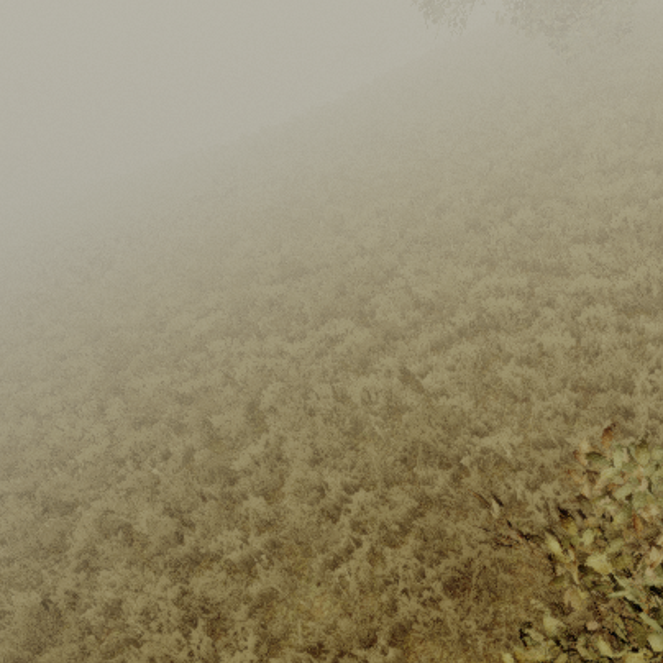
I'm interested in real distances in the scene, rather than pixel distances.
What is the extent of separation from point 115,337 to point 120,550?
8583mm

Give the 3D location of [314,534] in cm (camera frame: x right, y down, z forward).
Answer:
(-19, 243, 612)

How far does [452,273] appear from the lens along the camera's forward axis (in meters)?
9.63

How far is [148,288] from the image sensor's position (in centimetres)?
1732

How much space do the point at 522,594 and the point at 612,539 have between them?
2839 millimetres

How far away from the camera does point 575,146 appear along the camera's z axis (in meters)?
13.0

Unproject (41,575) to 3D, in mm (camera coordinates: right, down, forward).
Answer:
(-4098, 3520, 7756)

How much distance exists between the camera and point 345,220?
48.3ft

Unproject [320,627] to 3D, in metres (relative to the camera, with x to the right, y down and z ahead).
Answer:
(-0.10, 3.03, 5.12)

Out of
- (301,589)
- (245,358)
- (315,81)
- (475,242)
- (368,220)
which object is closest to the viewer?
(301,589)

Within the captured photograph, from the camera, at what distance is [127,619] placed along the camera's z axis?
6.34m

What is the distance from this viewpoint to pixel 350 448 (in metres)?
7.52

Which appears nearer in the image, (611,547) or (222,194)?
(611,547)

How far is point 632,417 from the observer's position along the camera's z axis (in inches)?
225

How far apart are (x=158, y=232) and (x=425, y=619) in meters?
21.0

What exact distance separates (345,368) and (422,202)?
657cm

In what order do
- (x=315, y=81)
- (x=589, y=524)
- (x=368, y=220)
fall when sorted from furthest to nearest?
(x=315, y=81) → (x=368, y=220) → (x=589, y=524)

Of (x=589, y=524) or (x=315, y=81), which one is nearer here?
(x=589, y=524)

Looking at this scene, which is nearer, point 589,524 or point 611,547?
point 611,547

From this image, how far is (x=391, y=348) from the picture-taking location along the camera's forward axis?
27.2 feet

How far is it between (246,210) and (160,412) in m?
12.2

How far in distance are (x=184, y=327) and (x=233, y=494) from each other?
679 cm

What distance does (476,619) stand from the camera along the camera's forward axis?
4.40 meters
